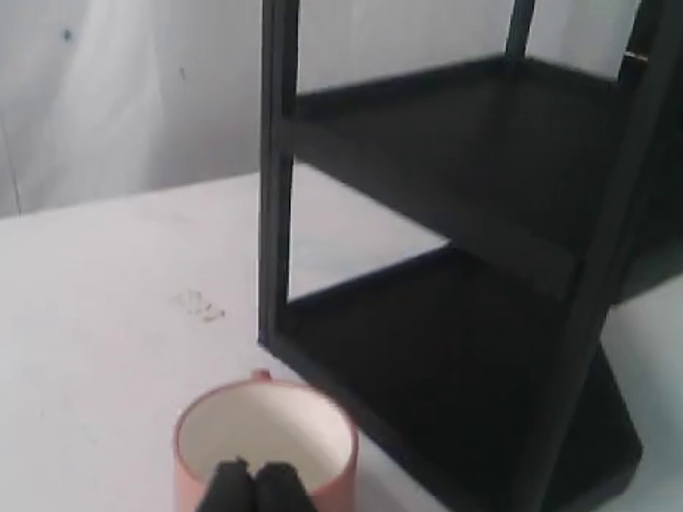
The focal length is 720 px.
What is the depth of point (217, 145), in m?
0.822
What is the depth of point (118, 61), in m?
0.738
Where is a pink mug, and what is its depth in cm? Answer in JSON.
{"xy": [257, 419], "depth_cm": 35.7}
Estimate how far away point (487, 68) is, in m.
0.514
